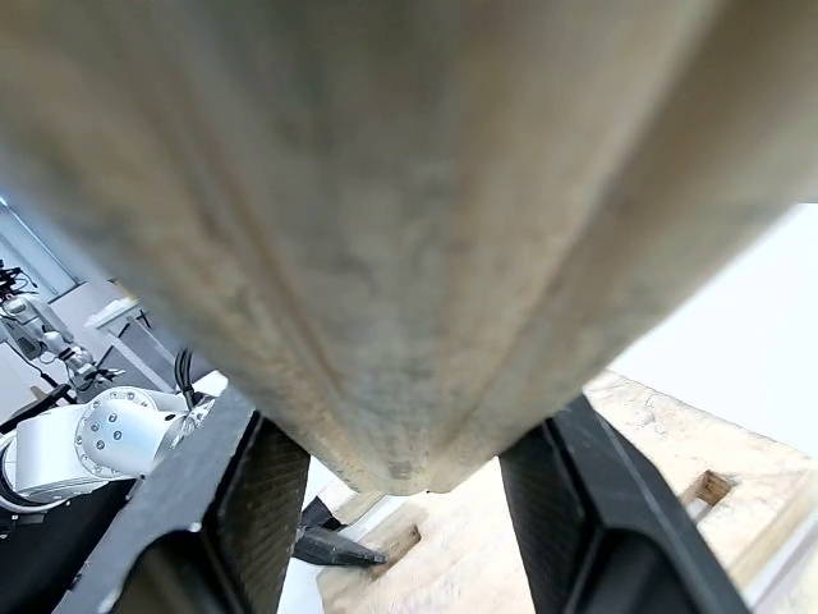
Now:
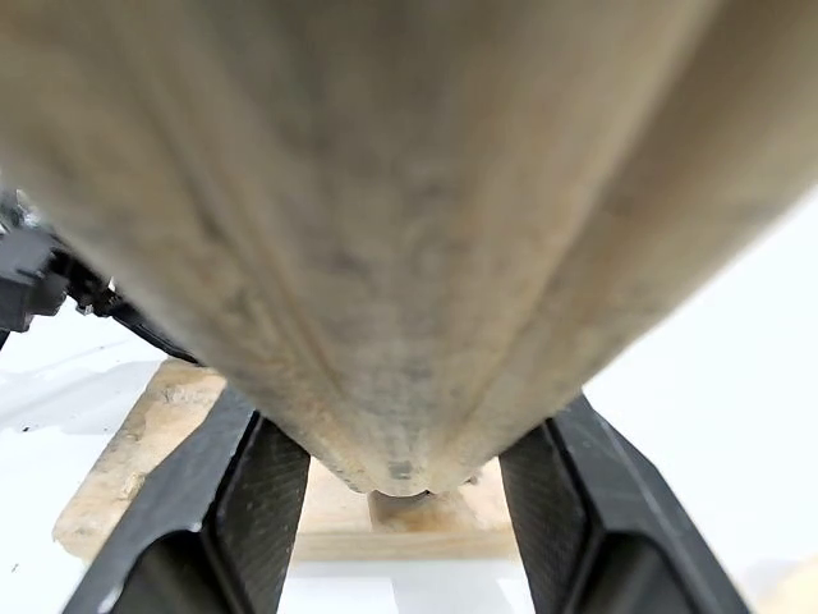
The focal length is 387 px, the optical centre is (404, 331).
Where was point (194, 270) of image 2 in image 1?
on the gripper
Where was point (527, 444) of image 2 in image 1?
on the gripper
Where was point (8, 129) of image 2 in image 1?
on the gripper
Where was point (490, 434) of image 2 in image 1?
on the gripper
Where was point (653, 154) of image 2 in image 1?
on the gripper
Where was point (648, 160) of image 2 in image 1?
on the gripper
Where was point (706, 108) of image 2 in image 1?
on the gripper
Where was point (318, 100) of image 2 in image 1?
on the gripper
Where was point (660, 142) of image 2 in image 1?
on the gripper
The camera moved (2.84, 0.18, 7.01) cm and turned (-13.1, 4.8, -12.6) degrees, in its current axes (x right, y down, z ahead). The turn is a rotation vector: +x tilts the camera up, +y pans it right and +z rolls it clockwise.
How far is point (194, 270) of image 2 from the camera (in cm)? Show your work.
In image 1: it moves with the camera, so can't triangulate
Estimated depth ≈ 4.0 cm
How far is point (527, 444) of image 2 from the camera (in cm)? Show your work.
In image 1: it moves with the camera, so can't triangulate
Estimated depth ≈ 6.9 cm
